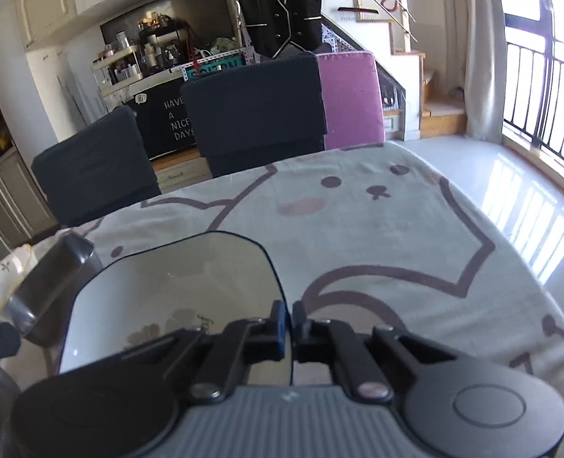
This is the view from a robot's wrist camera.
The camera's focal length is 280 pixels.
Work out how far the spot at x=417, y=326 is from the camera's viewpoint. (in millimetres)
166 millimetres
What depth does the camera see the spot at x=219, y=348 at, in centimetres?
7.3 centimetres
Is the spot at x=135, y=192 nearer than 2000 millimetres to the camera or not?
Yes
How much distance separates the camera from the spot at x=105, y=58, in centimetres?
137.4 centimetres
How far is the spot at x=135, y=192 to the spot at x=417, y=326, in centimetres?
84.2 centimetres
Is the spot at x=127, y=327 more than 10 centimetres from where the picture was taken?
Yes
